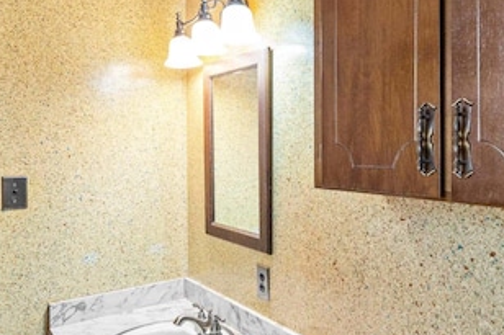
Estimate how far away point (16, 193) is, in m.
1.654
